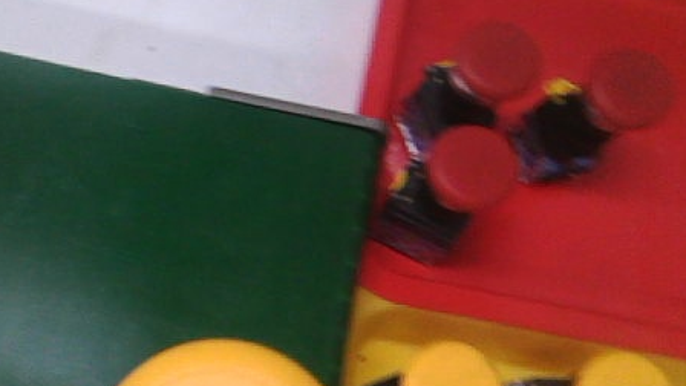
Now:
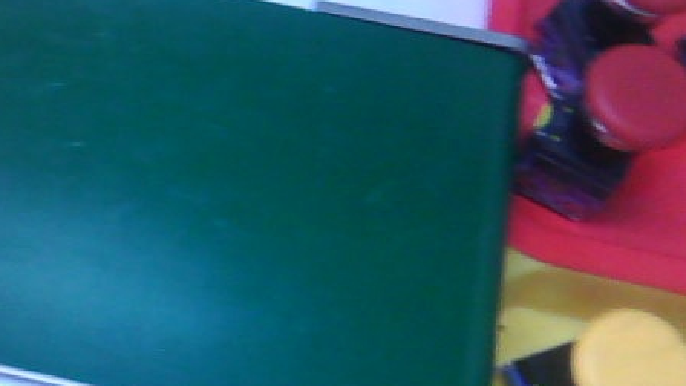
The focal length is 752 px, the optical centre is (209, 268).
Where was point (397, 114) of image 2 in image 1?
[273, 178]
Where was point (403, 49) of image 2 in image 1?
[280, 125]
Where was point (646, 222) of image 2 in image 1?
[489, 269]
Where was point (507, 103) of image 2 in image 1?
[362, 172]
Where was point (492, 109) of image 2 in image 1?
[350, 177]
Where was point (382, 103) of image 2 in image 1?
[261, 169]
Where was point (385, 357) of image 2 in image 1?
out of view
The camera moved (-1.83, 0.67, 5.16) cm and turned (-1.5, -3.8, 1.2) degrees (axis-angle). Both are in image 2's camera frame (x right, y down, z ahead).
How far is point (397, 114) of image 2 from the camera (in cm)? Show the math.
Same point in image 1: (273, 178)
Lens distortion: small
Without the rotation = (273, 178) rotated by (1.5, 3.8, -1.2) degrees = (322, 155)
Shift in x = 322 - 397 = -75 px
Pixels from centre = 322 - 209 = 113 px
Depth = (focal length · move right - pixels from centre · move ahead) / shift = (752 · (-1.83) - 113 · 5.16) / (-75) = (-1376.16 - 583.08) / (-75) = -1959.24 / (-75) = 26.1 cm
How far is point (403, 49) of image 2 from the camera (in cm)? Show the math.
Same point in image 1: (280, 125)
Lens distortion: small
Without the rotation = (280, 125) rotated by (1.5, 3.8, -1.2) degrees = (328, 101)
Shift in x = 328 - 403 = -75 px
Pixels from centre = 328 - 209 = 119 px
Depth = (focal length · move right - pixels from centre · move ahead) / shift = (752 · (-1.83) - 119 · 5.16) / (-75) = (-1376.16 - 614.04) / (-75) = -1990.2 / (-75) = 26.5 cm
